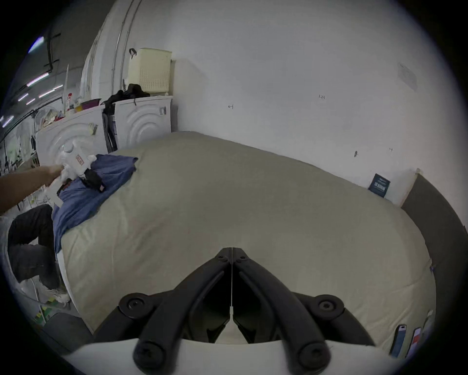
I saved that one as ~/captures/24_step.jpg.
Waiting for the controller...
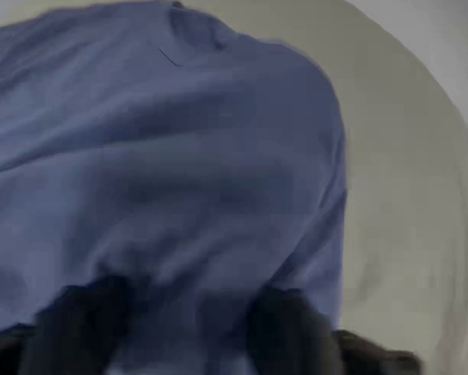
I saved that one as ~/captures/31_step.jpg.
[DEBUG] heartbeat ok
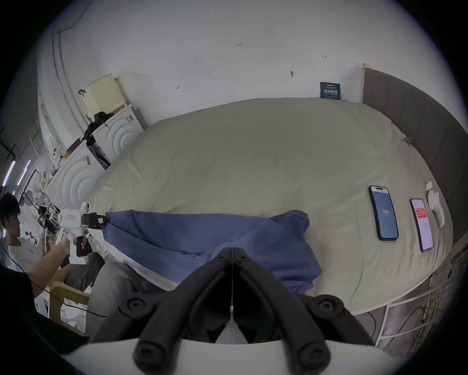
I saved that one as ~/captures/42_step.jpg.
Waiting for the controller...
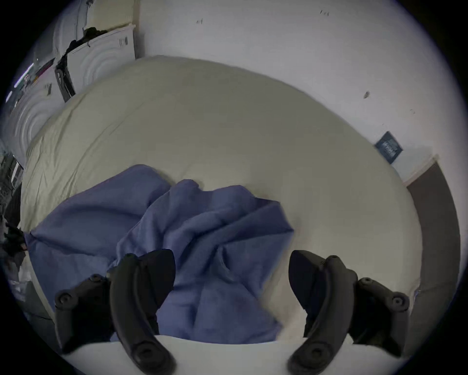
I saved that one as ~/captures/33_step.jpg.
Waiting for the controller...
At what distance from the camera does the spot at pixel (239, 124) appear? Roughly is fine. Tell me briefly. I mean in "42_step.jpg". 620 millimeters, roughly.
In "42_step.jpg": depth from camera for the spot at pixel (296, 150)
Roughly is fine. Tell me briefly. Somewhere near 406 millimeters.
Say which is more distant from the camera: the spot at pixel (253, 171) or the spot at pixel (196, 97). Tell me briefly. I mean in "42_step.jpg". The spot at pixel (196, 97), by depth.
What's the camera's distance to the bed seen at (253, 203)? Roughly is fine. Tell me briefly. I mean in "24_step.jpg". Looks like 425 millimeters.
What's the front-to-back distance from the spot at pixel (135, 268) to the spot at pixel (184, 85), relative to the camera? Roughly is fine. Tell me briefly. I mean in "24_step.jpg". 851 millimeters more distance.
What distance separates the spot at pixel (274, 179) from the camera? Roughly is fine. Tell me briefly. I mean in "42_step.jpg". Maybe 351 millimeters.
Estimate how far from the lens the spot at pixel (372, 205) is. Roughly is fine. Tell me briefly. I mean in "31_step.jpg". 159 millimeters from the camera.
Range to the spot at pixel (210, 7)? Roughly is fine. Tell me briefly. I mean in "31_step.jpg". 198 millimeters from the camera.
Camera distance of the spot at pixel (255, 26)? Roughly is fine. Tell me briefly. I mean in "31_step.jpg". Looks like 203 millimeters.
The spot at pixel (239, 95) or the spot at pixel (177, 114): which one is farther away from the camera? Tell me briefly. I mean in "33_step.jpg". The spot at pixel (239, 95), by depth.
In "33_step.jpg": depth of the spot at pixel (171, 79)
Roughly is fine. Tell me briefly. 321 millimeters from the camera.
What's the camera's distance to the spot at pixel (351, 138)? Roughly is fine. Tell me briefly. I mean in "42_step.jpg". Roughly 380 millimeters.
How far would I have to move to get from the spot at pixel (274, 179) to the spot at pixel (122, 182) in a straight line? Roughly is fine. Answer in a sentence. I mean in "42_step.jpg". The distance is about 721 millimeters.
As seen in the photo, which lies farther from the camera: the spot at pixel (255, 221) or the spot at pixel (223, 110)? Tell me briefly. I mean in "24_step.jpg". the spot at pixel (223, 110)
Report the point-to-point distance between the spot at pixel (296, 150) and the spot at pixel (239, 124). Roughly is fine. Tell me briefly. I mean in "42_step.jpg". 328 millimeters or so.
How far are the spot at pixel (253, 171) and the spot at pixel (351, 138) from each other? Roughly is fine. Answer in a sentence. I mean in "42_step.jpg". The distance is about 414 millimeters.
